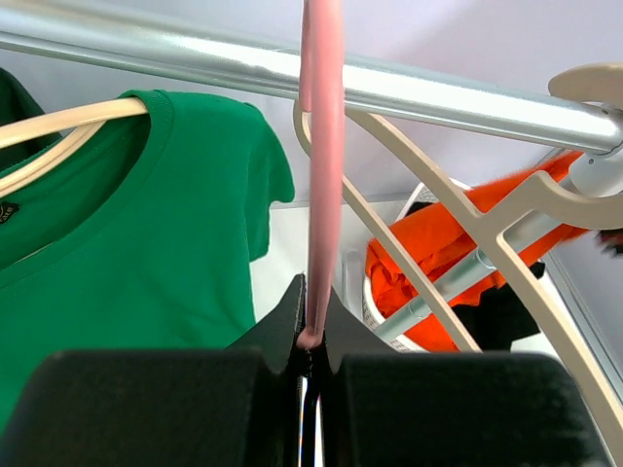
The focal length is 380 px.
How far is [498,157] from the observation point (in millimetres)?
800

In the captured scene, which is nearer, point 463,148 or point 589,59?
point 589,59

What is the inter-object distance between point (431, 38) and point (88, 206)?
44.6 centimetres

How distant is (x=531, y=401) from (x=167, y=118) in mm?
248

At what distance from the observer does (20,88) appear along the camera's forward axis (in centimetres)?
34.4

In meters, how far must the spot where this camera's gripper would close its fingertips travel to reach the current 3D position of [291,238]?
0.55

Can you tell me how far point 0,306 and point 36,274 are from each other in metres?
0.03

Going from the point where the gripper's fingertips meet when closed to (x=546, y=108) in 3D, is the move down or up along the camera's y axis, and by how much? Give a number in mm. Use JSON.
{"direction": "up", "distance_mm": 71}

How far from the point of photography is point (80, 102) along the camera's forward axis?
1.441 feet

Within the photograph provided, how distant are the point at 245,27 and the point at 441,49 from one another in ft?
0.86

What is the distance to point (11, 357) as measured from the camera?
29.2 cm

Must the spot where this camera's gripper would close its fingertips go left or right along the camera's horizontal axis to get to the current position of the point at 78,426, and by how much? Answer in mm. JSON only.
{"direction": "left", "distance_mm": 17}

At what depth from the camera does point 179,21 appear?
0.405 ft

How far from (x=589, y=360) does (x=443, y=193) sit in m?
0.13

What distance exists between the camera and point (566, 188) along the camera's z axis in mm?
203

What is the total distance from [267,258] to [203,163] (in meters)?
0.39

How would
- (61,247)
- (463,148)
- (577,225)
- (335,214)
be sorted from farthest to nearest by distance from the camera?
(463,148) → (61,247) → (577,225) → (335,214)

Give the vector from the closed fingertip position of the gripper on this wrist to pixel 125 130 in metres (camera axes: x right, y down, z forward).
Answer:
(-0.113, -0.082, 0.079)

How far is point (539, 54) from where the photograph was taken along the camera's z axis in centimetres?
56.2

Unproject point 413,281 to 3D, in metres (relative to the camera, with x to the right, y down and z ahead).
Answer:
(0.089, 0.041, 0.342)

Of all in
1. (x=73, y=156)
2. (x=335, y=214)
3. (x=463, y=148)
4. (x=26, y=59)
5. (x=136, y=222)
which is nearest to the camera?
(x=335, y=214)

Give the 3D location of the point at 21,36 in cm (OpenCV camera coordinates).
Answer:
(-9.2, -6.3, 11.8)

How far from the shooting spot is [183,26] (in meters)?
0.12

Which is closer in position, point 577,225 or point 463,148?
point 577,225

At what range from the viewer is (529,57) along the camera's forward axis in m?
0.56

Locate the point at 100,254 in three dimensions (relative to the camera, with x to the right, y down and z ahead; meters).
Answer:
(-0.157, 0.013, 0.278)
